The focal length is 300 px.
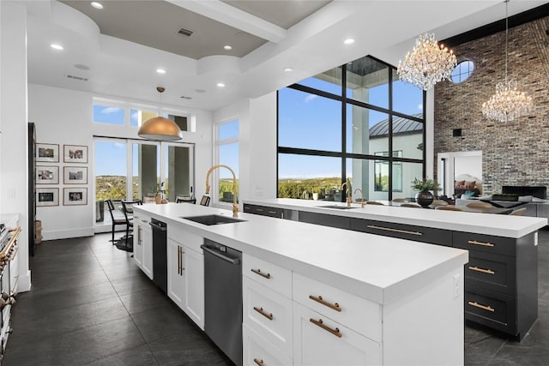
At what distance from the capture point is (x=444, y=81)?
10.9 m

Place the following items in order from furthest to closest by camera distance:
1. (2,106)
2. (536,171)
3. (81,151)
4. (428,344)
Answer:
(536,171) → (81,151) → (2,106) → (428,344)

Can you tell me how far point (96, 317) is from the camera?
2.71 meters

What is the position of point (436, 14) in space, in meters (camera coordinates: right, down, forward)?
(1.81, -1.89, 3.37)

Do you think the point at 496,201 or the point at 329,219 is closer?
the point at 329,219

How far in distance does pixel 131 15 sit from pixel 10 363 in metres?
4.06

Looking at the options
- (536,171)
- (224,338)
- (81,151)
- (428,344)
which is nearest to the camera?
(428,344)

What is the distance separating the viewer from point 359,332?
1.14 metres

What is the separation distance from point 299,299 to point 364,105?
8446 millimetres

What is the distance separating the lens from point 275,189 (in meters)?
7.16

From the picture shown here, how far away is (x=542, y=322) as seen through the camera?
2.58 meters

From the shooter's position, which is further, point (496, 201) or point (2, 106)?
point (496, 201)

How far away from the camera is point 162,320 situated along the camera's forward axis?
266 cm

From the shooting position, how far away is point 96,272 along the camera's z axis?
4.01 m

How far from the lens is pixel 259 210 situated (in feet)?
17.2

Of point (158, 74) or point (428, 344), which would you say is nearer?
point (428, 344)

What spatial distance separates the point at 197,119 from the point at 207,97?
1.33m

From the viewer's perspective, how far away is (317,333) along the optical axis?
1305 mm

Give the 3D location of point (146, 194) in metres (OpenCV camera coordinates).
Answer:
(-3.15, 0.27, 7.39)

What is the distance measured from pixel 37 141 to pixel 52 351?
17.5 ft

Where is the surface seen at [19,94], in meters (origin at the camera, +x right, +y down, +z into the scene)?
(-2.81, -0.97, 3.31)

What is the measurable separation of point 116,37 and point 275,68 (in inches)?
99.7

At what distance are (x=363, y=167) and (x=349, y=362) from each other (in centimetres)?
829
